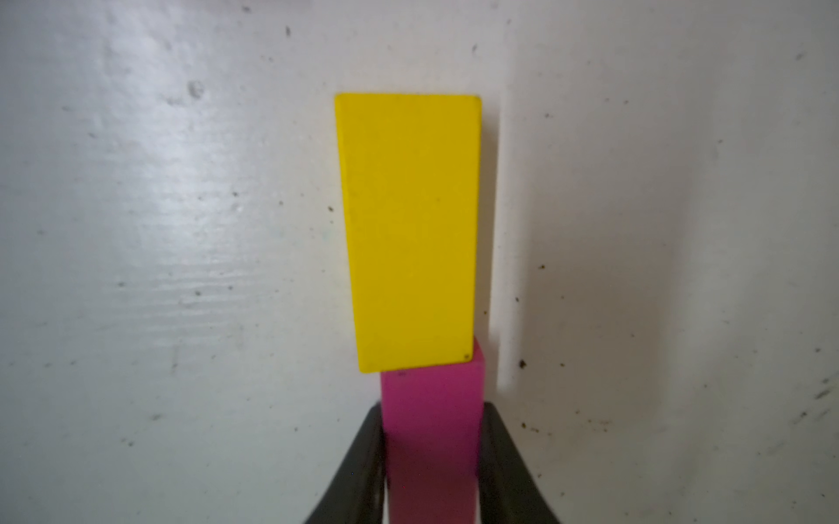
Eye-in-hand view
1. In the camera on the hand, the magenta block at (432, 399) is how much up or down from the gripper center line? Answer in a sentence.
To bring the jaws onto the magenta block at (432, 399) vertically in the wrist view, the gripper should travel 0.7 in up.
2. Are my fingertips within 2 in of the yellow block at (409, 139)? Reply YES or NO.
NO
